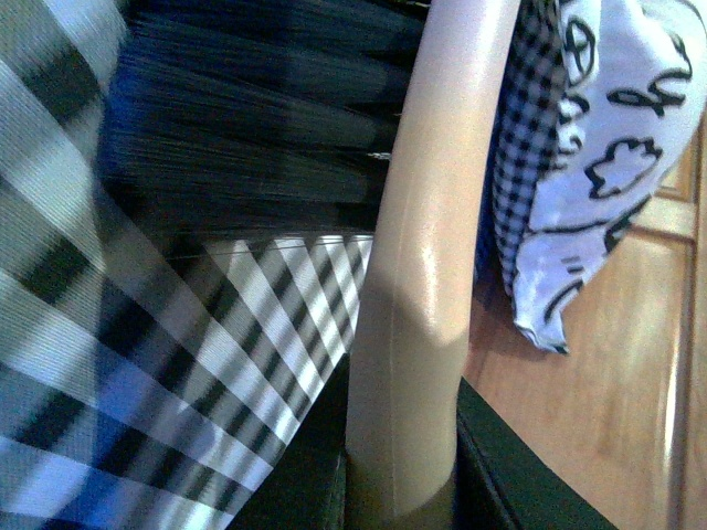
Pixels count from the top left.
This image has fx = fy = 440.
### I want to know how far the white patterned pillow at (597, 166) is from the camera.
37.7 cm.

### Which sits closer to the camera, the surface at (264, 130) or the surface at (657, 118), in this frame?
That would be the surface at (264, 130).

### How much distance lies between the surface at (496, 390) and the white patterned pillow at (597, 166), point to point?
25.7 cm

